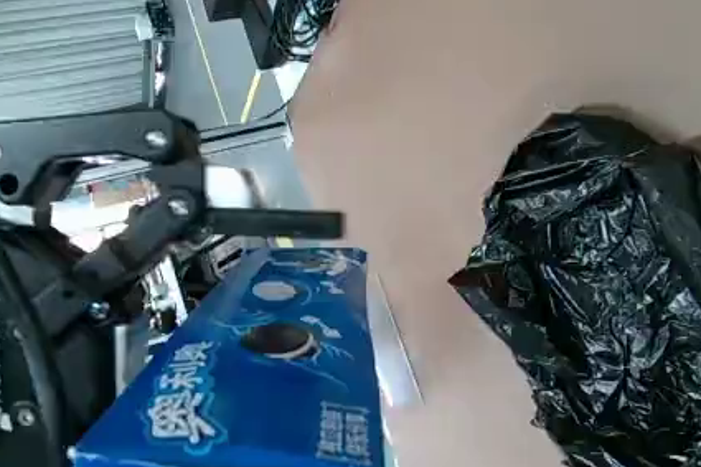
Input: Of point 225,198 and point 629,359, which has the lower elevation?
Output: Point 629,359
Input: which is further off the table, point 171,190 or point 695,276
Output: Point 171,190
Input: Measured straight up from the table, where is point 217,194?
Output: Approximately 41 cm
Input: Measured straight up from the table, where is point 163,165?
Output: Approximately 43 cm
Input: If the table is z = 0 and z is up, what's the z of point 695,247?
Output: Approximately 5 cm
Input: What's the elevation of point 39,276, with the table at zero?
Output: Approximately 47 cm
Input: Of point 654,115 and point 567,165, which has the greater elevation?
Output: Point 567,165
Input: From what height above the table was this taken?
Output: Approximately 45 cm
